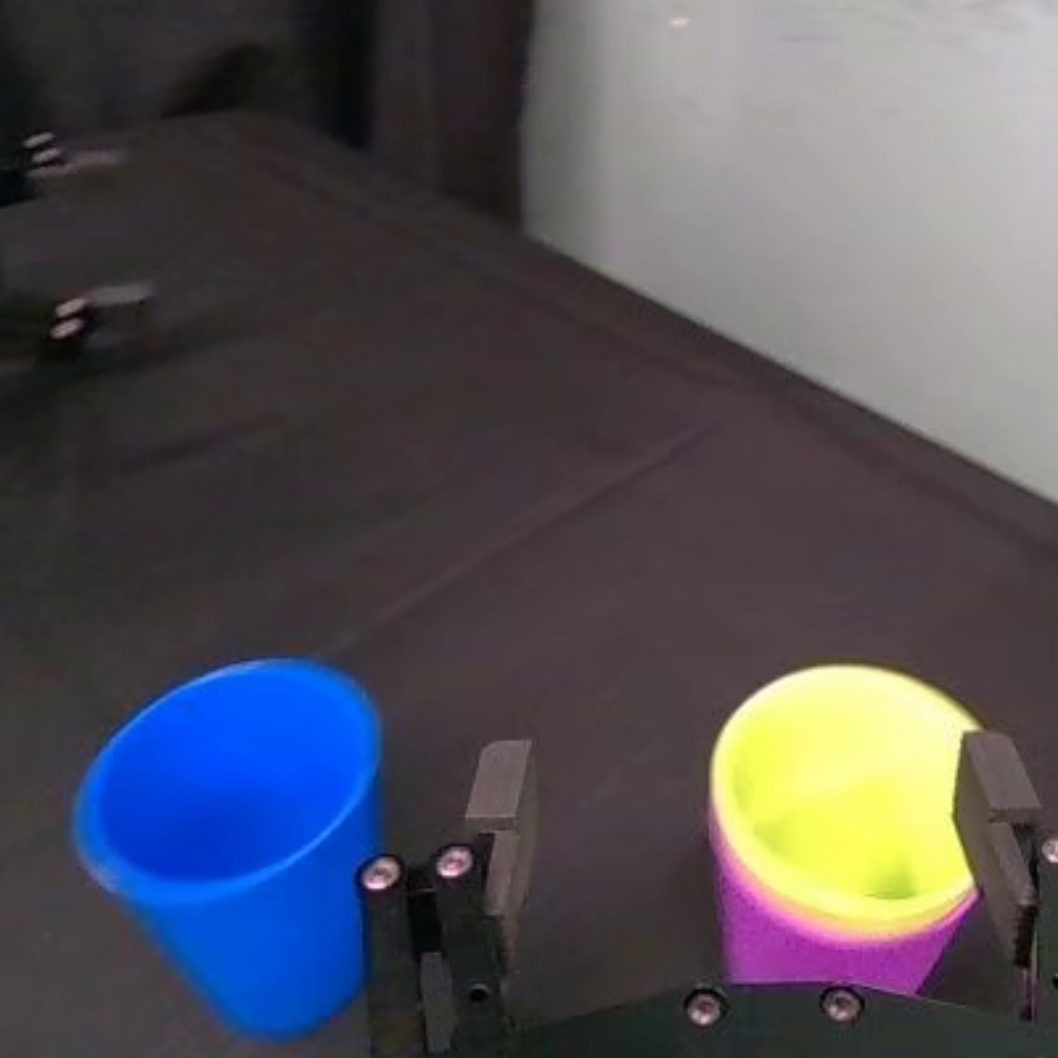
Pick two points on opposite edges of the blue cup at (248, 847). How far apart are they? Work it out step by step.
Actual size ≈ 6.5 cm
Edges: (75, 847), (379, 847)
Size in the image = 379 − 75 = 304 px
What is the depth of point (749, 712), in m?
0.251
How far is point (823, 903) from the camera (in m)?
0.211
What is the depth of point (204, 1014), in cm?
27.3
